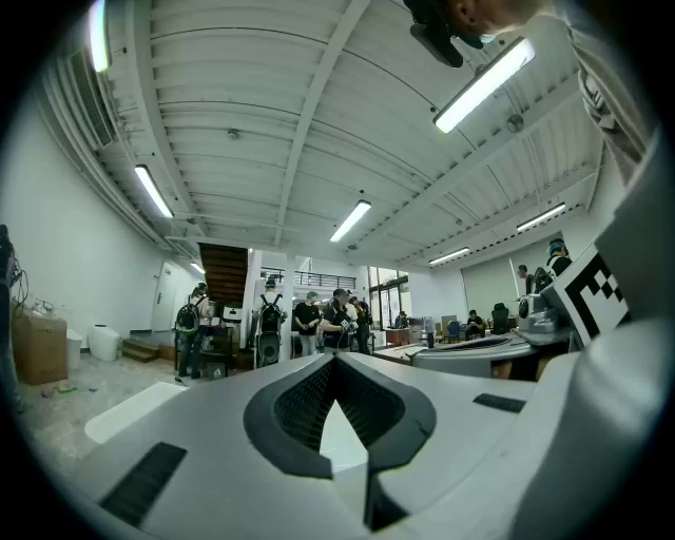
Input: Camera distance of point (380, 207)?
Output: 258cm
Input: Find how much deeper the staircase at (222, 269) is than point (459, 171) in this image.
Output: 228cm
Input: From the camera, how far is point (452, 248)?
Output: 387cm
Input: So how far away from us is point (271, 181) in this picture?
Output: 200cm
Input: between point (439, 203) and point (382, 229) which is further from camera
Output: Point (382, 229)
